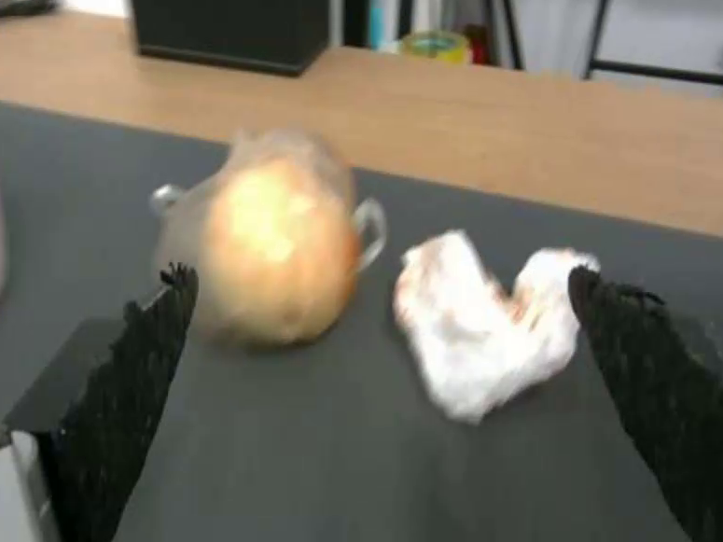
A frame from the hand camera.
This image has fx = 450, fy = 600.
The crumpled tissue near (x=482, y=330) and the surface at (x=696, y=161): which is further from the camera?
surface at (x=696, y=161)

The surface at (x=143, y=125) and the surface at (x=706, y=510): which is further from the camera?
surface at (x=143, y=125)

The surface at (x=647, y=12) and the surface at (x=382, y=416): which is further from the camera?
surface at (x=647, y=12)

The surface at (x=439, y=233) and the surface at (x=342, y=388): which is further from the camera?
surface at (x=439, y=233)

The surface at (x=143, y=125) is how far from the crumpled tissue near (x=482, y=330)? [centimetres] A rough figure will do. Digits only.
31

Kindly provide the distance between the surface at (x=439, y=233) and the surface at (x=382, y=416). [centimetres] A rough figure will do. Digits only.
11

